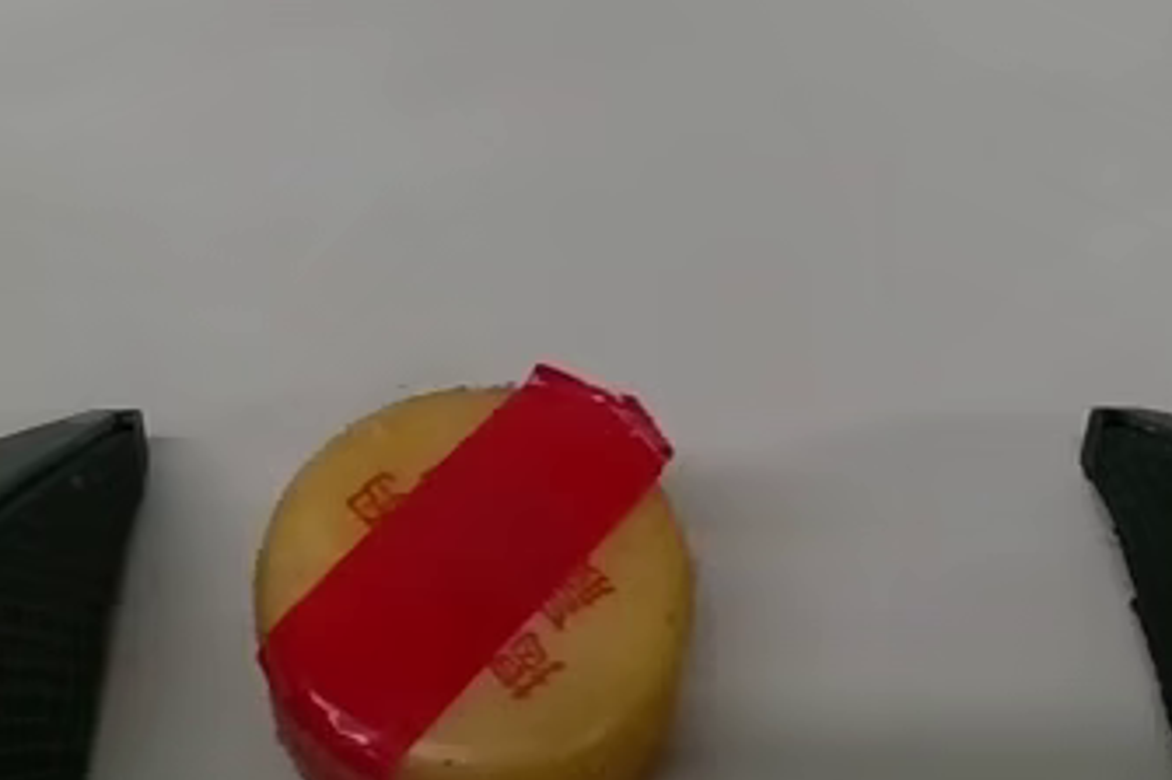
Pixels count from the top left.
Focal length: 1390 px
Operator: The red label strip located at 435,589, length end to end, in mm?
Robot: Estimated 30 mm.
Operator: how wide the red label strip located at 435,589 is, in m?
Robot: About 0.011 m, judging by the image.
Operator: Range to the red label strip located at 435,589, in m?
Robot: That's 0.082 m.
